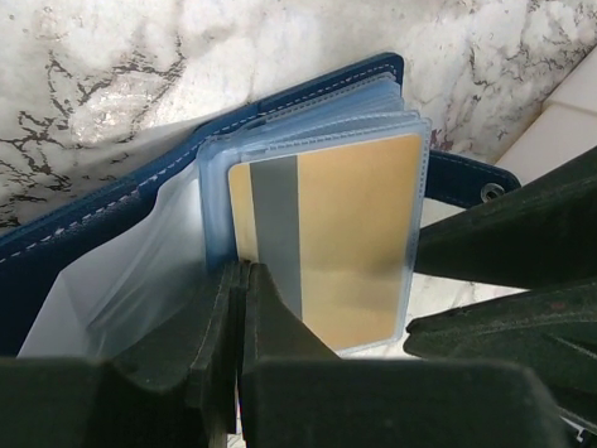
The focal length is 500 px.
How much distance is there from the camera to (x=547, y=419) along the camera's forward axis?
0.111 ft

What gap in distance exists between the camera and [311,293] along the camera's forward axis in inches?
6.32

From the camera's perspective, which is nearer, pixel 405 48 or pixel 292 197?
pixel 292 197

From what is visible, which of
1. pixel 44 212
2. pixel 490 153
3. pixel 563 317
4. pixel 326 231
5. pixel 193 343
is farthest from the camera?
pixel 490 153

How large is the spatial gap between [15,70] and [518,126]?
0.233 m

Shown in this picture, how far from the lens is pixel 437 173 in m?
0.188

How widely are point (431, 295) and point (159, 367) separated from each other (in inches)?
8.84

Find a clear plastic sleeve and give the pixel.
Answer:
(128, 282)

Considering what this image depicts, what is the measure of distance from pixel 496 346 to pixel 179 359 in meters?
0.096

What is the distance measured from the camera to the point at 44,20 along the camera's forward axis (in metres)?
0.089

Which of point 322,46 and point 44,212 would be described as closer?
point 44,212

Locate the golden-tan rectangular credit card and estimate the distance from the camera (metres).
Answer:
[355,237], 0.152 metres

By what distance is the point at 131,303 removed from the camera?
0.122 m

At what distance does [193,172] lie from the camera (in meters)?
0.123

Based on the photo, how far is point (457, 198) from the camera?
7.55 inches

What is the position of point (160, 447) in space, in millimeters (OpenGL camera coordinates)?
(-14, -23, -50)

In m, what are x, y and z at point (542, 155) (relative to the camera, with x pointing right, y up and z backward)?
(0.114, 0.032, -0.238)

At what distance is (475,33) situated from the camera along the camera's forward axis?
0.191 metres

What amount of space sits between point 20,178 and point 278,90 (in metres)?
0.070
